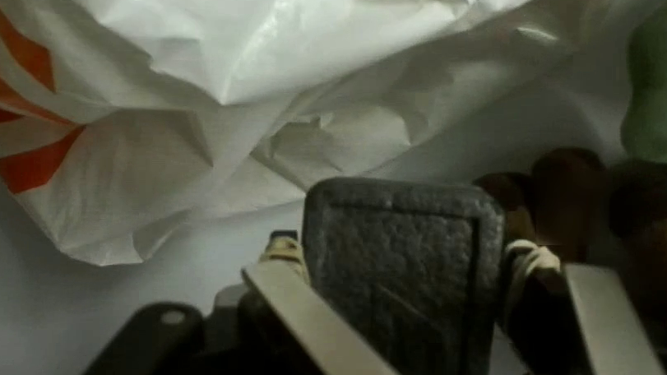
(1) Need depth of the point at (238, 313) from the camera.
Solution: About 11.9 cm.
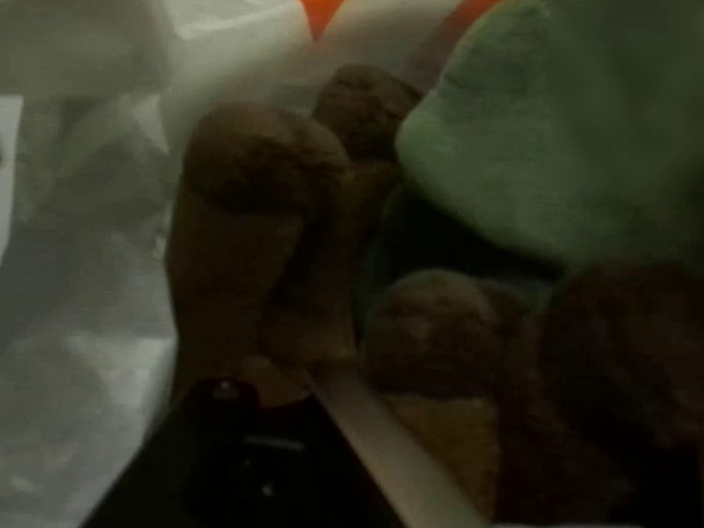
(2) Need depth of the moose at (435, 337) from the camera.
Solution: About 12.1 cm.
